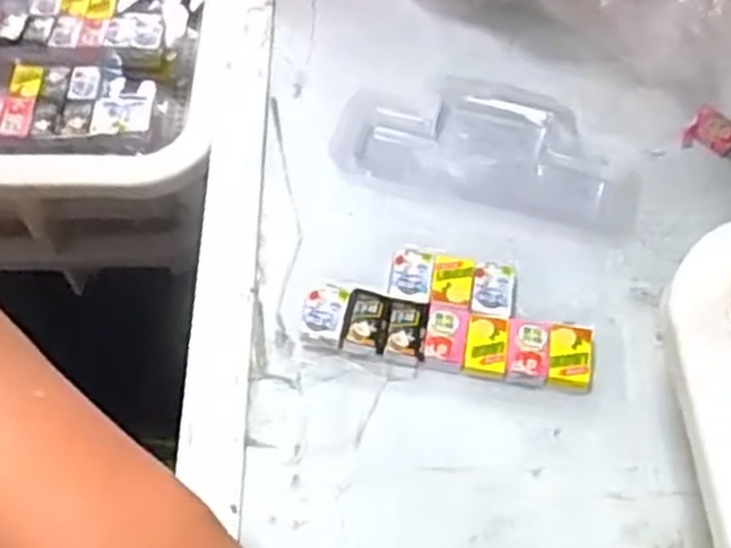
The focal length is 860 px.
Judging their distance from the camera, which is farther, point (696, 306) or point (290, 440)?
point (290, 440)

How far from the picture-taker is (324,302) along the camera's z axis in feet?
1.166

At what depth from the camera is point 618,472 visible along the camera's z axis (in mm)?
326

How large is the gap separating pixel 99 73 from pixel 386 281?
248mm

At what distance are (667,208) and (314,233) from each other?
0.526 feet

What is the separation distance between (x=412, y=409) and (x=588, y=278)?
0.322 ft

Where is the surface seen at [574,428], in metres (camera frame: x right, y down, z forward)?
(0.082, 0.060, 0.336)

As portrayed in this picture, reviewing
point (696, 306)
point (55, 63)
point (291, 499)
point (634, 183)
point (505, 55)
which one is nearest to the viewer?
point (696, 306)

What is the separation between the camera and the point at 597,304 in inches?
14.45

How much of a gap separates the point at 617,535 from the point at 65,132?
1.171 feet

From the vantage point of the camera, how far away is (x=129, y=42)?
1.673ft

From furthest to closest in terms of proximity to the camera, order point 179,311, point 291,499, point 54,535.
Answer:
1. point 179,311
2. point 291,499
3. point 54,535

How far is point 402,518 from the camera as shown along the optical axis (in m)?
0.315

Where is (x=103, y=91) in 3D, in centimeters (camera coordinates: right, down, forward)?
(-15.1, -10.5, 49.6)

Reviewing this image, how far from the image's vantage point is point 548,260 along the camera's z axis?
1.236 feet

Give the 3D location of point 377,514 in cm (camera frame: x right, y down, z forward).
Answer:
(0.4, 8.8, 31.6)

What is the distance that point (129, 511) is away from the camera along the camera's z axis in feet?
0.807

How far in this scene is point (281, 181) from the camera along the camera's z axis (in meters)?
0.401

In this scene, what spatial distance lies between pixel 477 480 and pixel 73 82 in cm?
33.2

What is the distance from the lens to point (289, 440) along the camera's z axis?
33.2cm

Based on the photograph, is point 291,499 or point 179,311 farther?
point 179,311

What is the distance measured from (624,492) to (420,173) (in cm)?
16.6

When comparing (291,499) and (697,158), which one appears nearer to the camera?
(291,499)
